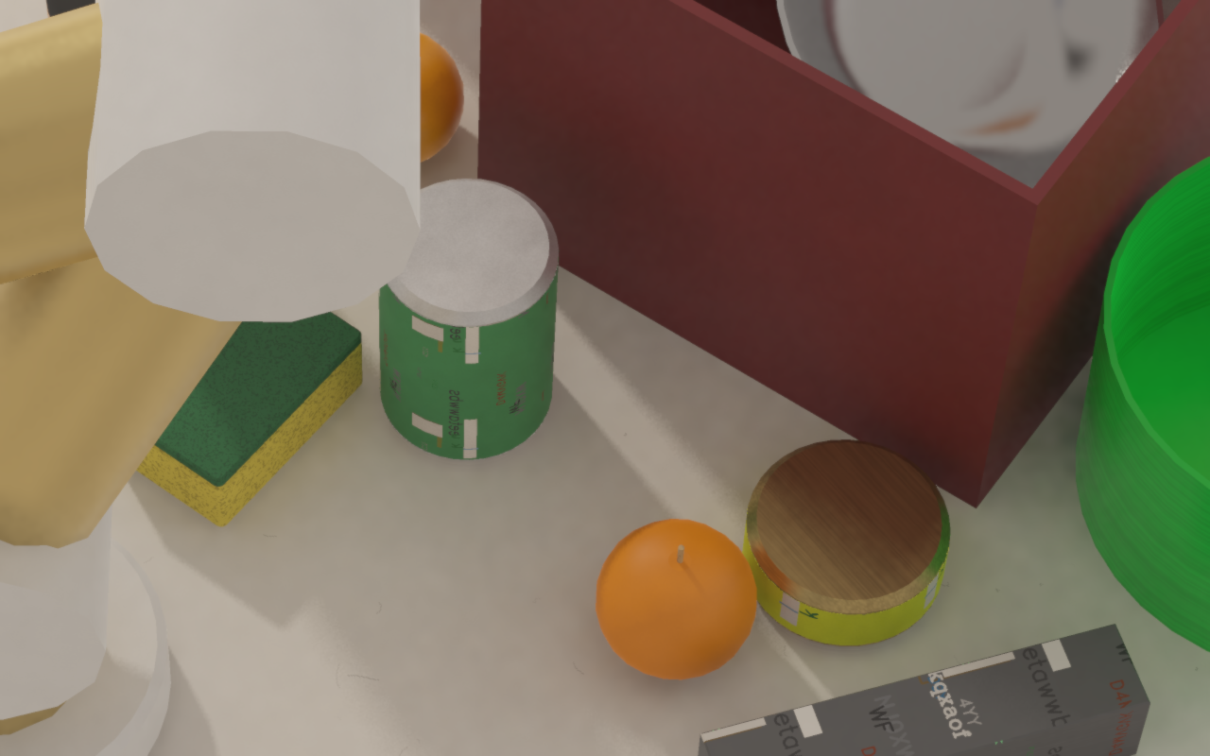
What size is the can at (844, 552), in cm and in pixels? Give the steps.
Real span ~ 8.8 cm
Opposite edges: (833, 644), (859, 441)
Span in pixels = sqrt((859 - 833)**2 + (644 - 441)**2) = 205 px
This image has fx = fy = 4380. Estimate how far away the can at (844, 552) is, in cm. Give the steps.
Depth = focal length * real span / span in pixels = 4380 * 8.8 / 205 = 188.0 cm
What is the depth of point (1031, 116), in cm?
188.7
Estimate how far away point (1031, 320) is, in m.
1.769
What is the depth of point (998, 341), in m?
1.759
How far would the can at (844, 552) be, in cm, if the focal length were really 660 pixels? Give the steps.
Depth = focal length * real span / span in pixels = 660 * 8.8 / 205 = 28.3 cm
